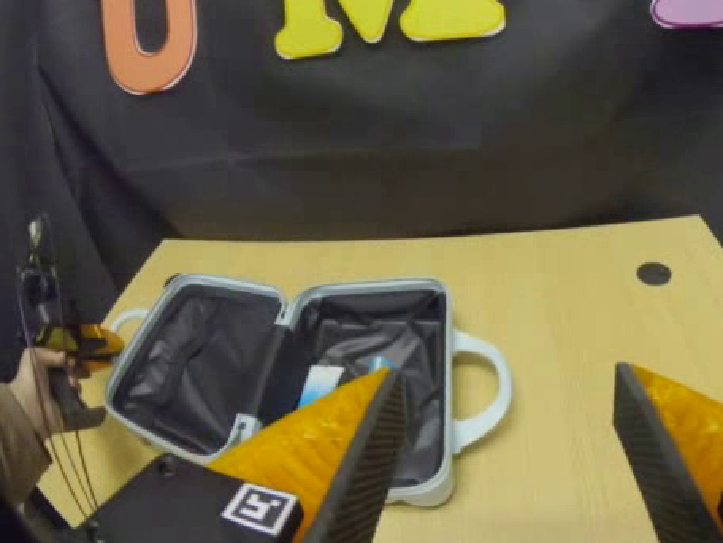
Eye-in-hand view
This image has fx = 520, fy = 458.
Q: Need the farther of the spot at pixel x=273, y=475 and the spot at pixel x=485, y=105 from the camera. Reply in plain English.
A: Looking at the spot at pixel x=273, y=475 and the spot at pixel x=485, y=105, the one further back is the spot at pixel x=485, y=105.
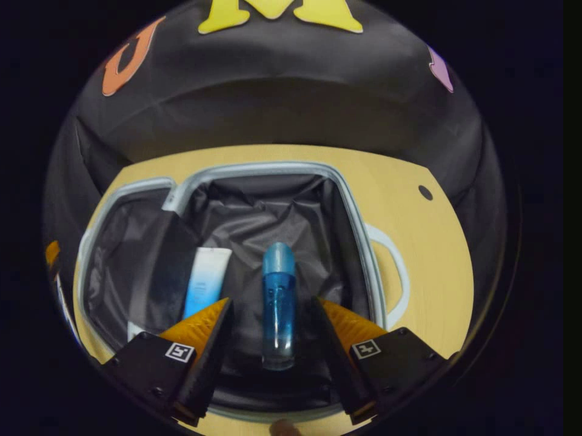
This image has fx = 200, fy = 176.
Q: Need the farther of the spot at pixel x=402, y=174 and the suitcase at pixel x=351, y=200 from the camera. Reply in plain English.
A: Looking at the spot at pixel x=402, y=174 and the suitcase at pixel x=351, y=200, the one further back is the spot at pixel x=402, y=174.
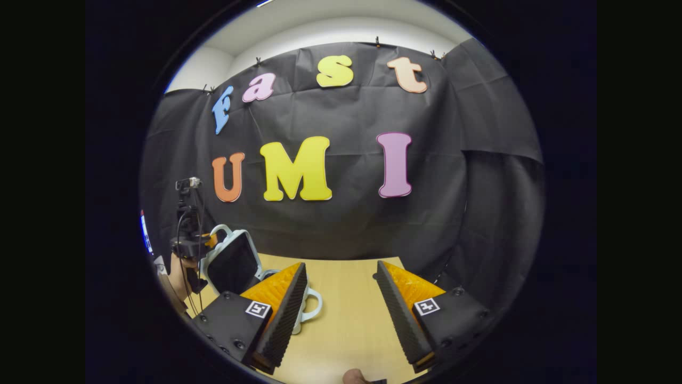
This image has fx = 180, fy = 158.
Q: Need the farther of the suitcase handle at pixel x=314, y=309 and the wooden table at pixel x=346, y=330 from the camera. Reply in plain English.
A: Looking at the suitcase handle at pixel x=314, y=309 and the wooden table at pixel x=346, y=330, the one further back is the suitcase handle.
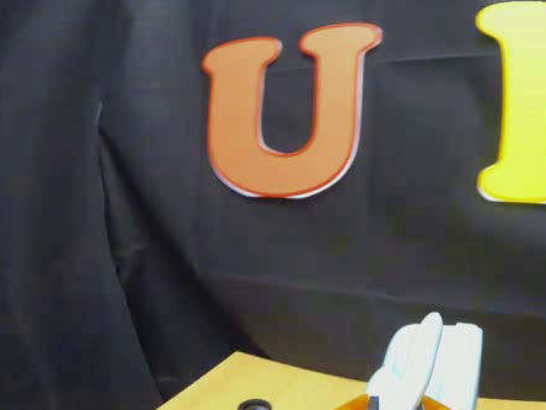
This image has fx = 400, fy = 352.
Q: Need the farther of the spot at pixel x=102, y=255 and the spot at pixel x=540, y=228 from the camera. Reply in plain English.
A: Looking at the spot at pixel x=102, y=255 and the spot at pixel x=540, y=228, the one further back is the spot at pixel x=102, y=255.
